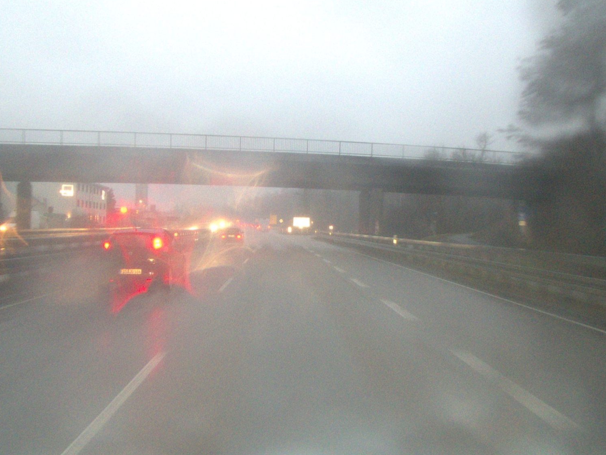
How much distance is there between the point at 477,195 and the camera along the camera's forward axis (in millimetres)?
49525

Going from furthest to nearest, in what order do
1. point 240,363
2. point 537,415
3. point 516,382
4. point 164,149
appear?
1. point 164,149
2. point 240,363
3. point 516,382
4. point 537,415

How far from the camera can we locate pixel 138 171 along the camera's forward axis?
47752 millimetres

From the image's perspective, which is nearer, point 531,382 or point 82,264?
point 531,382

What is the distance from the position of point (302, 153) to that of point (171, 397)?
42.1 m

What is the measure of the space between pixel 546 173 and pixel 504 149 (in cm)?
343

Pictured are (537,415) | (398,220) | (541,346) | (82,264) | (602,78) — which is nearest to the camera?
(537,415)

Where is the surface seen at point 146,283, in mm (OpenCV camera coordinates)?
(-3263, 1111, 13546)

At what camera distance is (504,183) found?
49116mm

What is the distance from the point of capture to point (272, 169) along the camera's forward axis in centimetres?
4953

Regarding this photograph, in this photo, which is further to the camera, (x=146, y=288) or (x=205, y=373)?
(x=146, y=288)

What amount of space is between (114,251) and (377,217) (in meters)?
38.9

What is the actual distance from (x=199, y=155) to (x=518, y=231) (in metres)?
24.1

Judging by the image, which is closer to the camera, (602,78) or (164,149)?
(602,78)

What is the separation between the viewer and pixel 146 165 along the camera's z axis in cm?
4784

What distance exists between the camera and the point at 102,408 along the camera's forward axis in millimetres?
5544

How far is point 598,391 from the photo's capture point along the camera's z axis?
644 centimetres

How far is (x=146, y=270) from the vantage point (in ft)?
44.6

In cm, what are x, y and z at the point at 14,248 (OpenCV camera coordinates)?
(-685, 48, 1542)

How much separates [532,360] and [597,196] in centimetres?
2477

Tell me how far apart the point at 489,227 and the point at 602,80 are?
88.3ft

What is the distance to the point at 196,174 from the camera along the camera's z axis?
160 ft

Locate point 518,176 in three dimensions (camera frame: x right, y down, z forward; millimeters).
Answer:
(16063, -3616, 48782)
